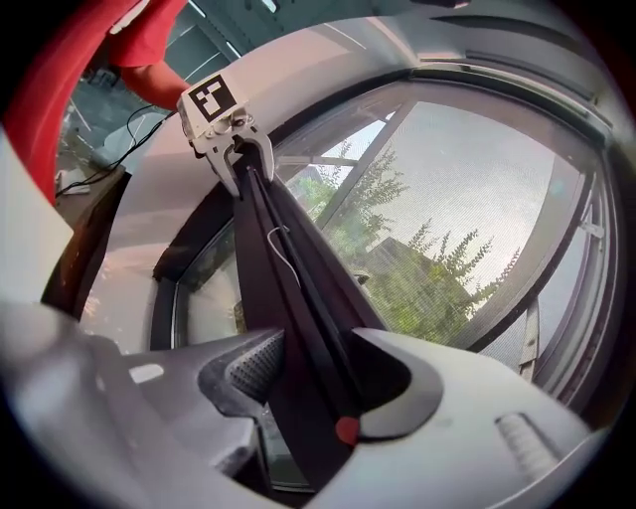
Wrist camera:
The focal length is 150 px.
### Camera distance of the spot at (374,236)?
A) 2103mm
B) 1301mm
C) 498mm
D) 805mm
C

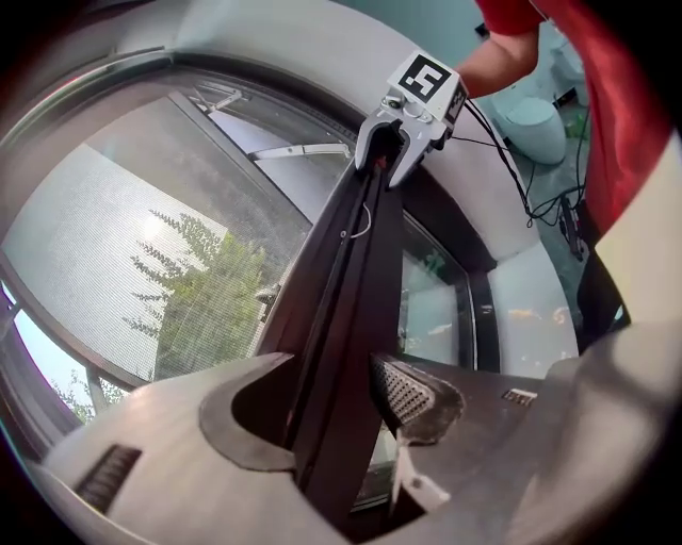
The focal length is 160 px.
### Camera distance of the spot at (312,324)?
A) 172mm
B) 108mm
B

